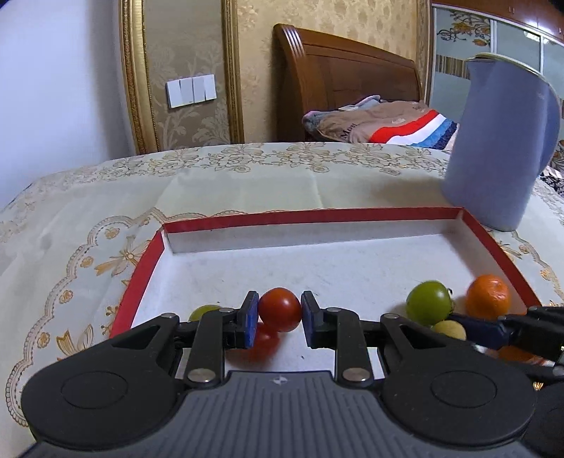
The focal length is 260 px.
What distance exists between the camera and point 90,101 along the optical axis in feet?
1.913

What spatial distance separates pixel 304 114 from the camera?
101.4 cm

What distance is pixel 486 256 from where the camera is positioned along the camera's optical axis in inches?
8.21

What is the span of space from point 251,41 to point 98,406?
3.721 feet

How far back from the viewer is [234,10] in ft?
2.200

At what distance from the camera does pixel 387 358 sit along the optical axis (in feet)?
0.254

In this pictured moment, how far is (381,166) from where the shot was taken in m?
0.421

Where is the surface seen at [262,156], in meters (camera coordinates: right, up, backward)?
(-0.030, 0.136, -0.450)

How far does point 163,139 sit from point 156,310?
729mm

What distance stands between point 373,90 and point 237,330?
1.711 m

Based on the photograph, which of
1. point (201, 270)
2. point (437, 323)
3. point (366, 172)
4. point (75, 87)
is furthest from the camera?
point (75, 87)

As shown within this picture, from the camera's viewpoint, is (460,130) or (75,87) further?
(75,87)

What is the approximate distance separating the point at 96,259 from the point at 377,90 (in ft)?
5.705

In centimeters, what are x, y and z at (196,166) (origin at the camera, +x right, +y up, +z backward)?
(-14.1, 11.6, -42.6)

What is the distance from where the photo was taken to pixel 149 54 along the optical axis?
0.578 m

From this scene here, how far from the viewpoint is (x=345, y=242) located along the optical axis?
0.252 m

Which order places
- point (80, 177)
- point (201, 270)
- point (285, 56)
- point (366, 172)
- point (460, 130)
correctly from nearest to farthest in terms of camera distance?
point (201, 270) → point (460, 130) → point (366, 172) → point (80, 177) → point (285, 56)

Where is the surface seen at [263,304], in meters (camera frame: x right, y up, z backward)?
(-0.008, -0.038, -0.138)

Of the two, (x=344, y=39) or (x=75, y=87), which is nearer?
(x=75, y=87)

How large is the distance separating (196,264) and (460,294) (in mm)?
244

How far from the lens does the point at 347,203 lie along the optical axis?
0.319 metres

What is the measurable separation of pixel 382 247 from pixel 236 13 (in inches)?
37.51

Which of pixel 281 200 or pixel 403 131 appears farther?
pixel 403 131
